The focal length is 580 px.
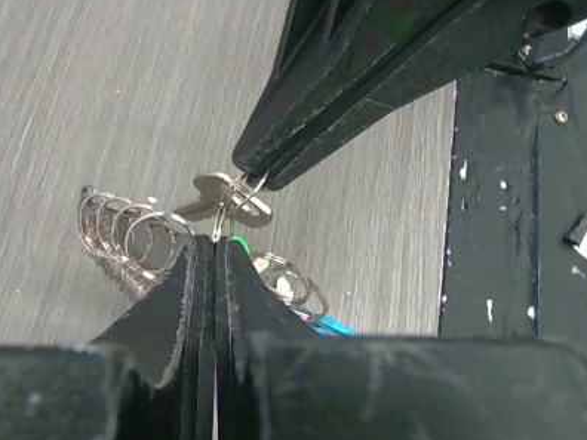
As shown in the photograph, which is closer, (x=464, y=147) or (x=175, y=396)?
(x=175, y=396)

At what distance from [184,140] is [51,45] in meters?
0.12

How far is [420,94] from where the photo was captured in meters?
0.14

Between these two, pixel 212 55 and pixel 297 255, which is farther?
pixel 212 55

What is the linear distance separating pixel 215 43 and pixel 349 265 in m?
0.18

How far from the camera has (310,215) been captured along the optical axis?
1.242ft

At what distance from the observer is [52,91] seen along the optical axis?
0.37 meters

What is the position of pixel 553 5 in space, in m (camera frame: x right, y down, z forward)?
(0.054, -0.045, 0.124)

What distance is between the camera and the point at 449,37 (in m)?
0.13

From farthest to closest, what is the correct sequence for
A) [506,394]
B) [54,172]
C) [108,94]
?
[108,94]
[54,172]
[506,394]

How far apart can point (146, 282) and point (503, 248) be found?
0.758 feet

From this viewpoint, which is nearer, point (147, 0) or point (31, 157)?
point (31, 157)

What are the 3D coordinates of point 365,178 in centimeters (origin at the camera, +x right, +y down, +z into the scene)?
(4.7, -2.8, 39.5)

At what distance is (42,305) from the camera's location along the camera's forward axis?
32.6 cm

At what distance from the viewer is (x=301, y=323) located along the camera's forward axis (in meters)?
0.09

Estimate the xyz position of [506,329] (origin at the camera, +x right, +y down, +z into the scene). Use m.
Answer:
(0.130, 0.067, 0.381)

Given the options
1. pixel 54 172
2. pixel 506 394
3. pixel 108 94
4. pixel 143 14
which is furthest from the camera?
pixel 143 14

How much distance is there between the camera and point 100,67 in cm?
38.1

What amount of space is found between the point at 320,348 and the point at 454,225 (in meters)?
0.38

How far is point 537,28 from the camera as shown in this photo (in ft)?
0.42

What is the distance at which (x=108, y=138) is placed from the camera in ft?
1.20

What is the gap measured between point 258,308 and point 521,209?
35.4cm

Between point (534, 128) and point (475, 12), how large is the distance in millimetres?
337
